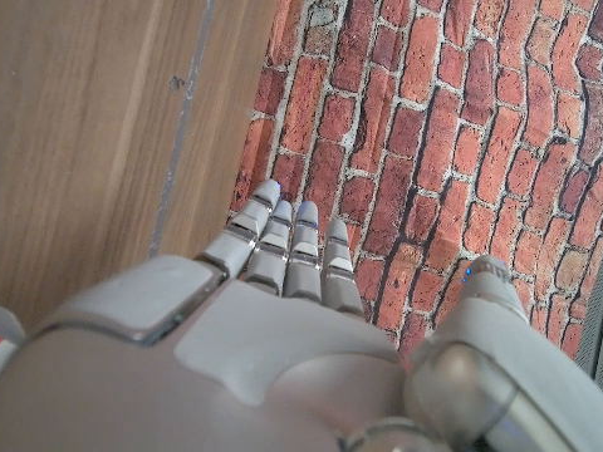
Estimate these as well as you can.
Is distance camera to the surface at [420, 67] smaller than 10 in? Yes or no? no
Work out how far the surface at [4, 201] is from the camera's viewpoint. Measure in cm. ~14.4 cm
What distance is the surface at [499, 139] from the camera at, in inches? ~21.1 in
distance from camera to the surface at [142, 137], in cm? ~23.8 cm
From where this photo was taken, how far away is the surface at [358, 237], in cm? ~55.2 cm
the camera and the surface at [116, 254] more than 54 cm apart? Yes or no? no
